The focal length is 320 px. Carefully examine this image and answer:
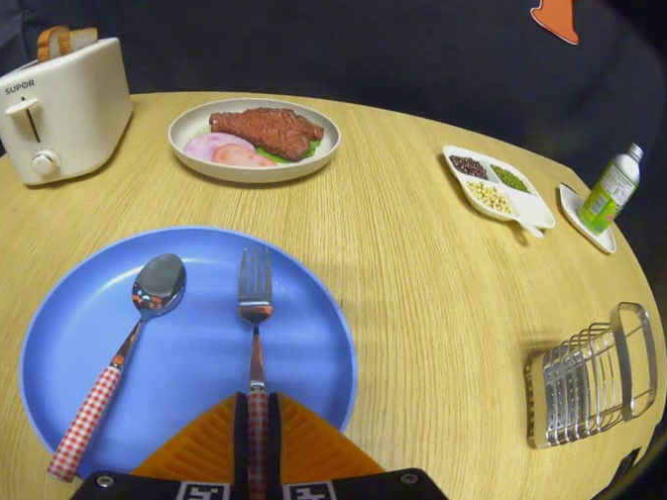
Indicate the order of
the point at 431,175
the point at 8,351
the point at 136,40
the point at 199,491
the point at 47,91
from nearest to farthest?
the point at 199,491 → the point at 8,351 → the point at 47,91 → the point at 431,175 → the point at 136,40

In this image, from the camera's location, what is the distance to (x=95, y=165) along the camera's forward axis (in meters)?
0.270

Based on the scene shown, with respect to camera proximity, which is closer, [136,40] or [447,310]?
[447,310]

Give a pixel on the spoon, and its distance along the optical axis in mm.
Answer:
(132, 338), 163 mm

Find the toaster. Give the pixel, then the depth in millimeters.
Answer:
(59, 110), 194 millimeters

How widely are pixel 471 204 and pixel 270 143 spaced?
243 mm

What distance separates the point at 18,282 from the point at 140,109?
1.299 feet

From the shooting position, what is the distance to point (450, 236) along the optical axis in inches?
12.37

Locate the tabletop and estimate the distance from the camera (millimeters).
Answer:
(429, 273), 274 millimeters

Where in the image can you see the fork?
(256, 313)

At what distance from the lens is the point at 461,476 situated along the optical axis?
153 mm

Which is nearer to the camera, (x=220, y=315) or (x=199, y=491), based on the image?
(x=199, y=491)

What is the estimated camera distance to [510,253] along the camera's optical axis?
0.314m

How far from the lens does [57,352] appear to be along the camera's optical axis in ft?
0.455

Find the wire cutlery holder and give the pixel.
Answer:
(593,377)

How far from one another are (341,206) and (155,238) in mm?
177

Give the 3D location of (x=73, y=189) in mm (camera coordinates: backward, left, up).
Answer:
(-261, 271, 81)

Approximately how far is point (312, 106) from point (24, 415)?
0.589m

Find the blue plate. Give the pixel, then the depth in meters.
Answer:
[67, 343], 0.147 meters

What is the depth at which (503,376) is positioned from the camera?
0.695 ft

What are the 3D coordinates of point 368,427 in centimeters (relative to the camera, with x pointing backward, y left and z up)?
(-17.4, -2.8, -12.4)

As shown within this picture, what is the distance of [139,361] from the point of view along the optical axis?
0.527 ft

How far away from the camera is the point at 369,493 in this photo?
6.0cm
